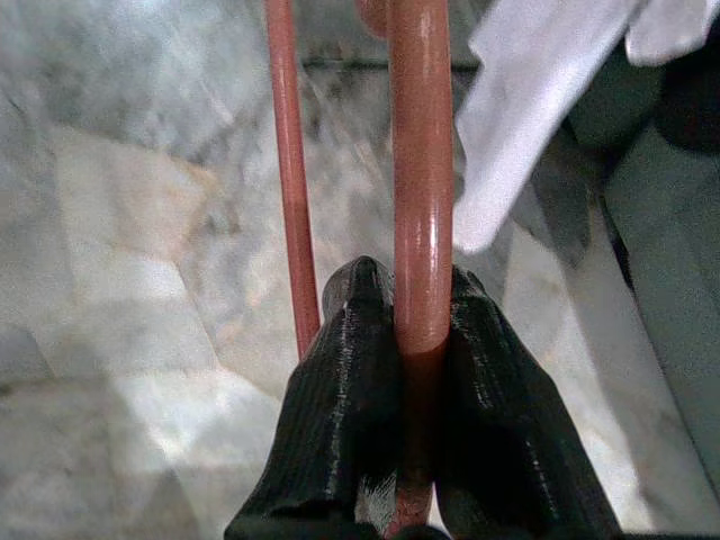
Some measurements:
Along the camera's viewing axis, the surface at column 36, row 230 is 78.8cm out.
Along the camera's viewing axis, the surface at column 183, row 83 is 95.8cm out.
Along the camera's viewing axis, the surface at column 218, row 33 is 103.3cm out.
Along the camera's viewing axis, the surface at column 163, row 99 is 93.5cm out.
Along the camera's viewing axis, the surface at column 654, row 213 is 83.2cm out.
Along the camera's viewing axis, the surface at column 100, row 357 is 71.0cm out.
